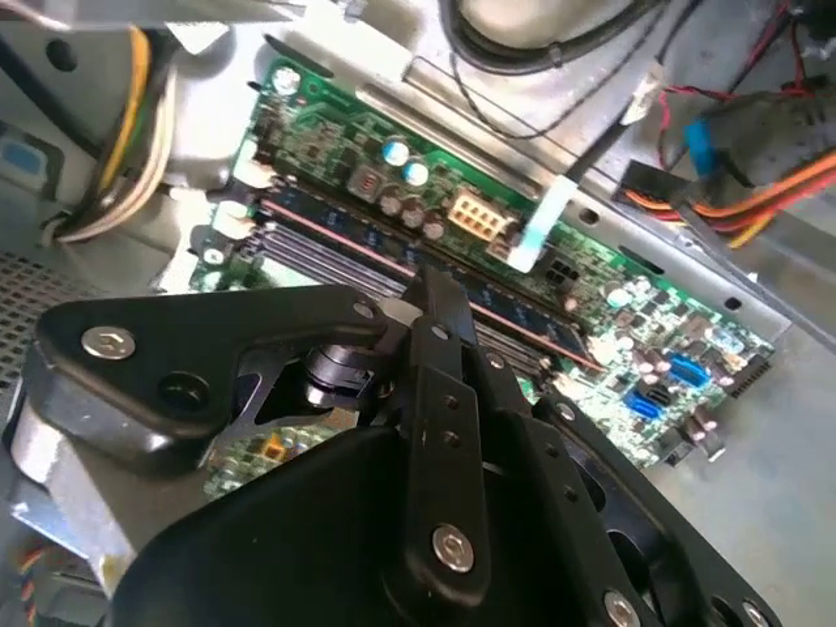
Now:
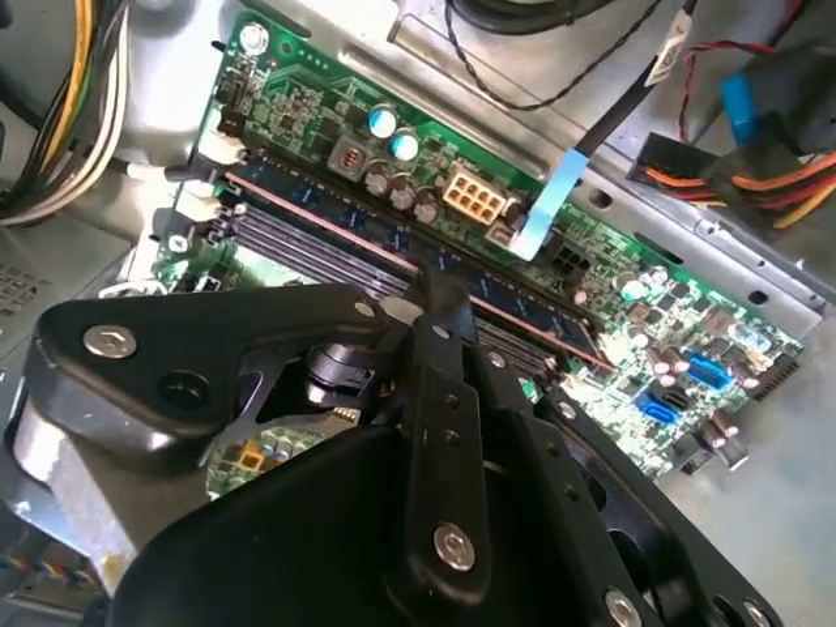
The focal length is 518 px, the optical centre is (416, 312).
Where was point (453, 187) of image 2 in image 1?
[458, 208]
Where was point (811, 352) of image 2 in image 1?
[782, 353]
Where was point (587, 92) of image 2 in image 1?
[576, 123]
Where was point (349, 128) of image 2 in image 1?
[366, 156]
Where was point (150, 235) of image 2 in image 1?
[188, 249]
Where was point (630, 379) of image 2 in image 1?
[618, 378]
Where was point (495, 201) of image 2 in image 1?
[495, 221]
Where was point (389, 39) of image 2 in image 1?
[402, 79]
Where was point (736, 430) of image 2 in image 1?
[714, 424]
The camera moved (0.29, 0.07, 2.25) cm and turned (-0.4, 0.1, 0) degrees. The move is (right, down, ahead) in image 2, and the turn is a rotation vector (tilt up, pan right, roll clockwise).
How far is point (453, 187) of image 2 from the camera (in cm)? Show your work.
In image 1: (458, 208)
Lens distortion: small
Without the rotation = (458, 208) rotated by (0.4, -0.1, 0) degrees = (457, 204)
Parallax in y = 204 - 187 = 17 px
Pixels from centre = 204 - 312 = -108 px
Depth = (focal length · move down - pixels from centre · move ahead) / parallax = (518 · 0.07 - (-108) · 2.25) / 17 = (36.26 - (-243)) / 17 = 279.26 / 17 = 16.4 cm
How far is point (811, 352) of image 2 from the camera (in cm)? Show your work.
In image 1: (782, 353)
Lens distortion: small
Without the rotation = (782, 353) rotated by (0.4, -0.1, 0) degrees = (780, 349)
Parallax in x = 780 - 811 = -31 px
Pixels from centre = 780 - 416 = 364 px
Depth = (focal length · move right - pixels from centre · move ahead) / parallax = (518 · 0.29 - 364 · 2.25) / (-31) = (150.22 - 819) / (-31) = -668.78 / (-31) = 21.6 cm
